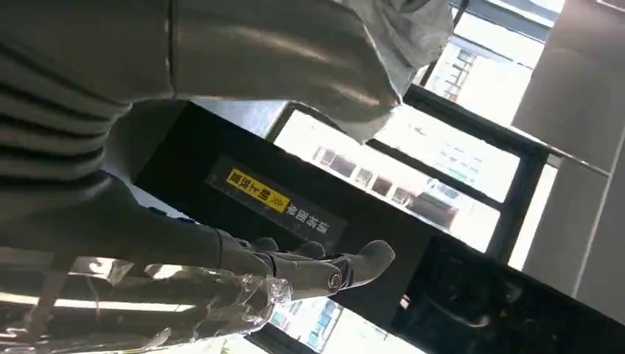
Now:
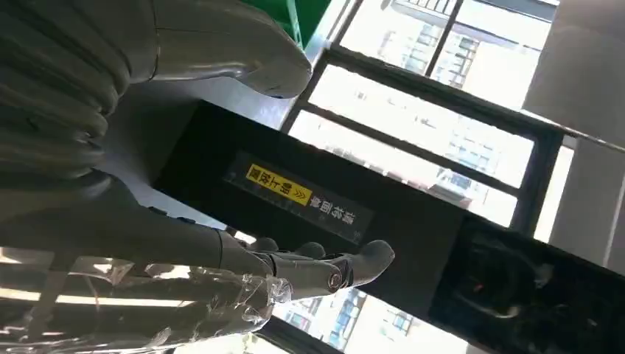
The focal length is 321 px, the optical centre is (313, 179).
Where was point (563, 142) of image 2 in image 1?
[548, 161]
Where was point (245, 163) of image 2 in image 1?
[227, 167]
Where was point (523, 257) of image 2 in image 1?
[485, 276]
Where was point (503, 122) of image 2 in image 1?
[492, 137]
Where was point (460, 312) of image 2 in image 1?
[421, 325]
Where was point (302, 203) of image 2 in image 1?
[279, 210]
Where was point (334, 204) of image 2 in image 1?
[310, 214]
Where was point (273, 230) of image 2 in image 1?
[249, 234]
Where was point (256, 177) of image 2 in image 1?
[237, 181]
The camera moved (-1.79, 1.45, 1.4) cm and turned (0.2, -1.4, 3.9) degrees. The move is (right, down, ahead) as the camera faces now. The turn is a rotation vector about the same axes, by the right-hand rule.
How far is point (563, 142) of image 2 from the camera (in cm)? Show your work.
Match in image 1: (548, 161)
Lens distortion: small
With the camera's turn undone = (548, 161) rotated by (-0.2, 1.4, -3.9) degrees = (558, 145)
Shift in x = 558 − 563 = -5 px, too small to triangulate
Estimated depth ≈ 191.9 cm
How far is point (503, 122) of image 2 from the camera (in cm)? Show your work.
Match in image 1: (492, 137)
Lens distortion: small
With the camera's turn undone = (492, 137) rotated by (-0.2, 1.4, -3.9) degrees = (499, 125)
Shift in x = 499 − 503 = -4 px, too small to triangulate
Estimated depth ≈ 209.3 cm
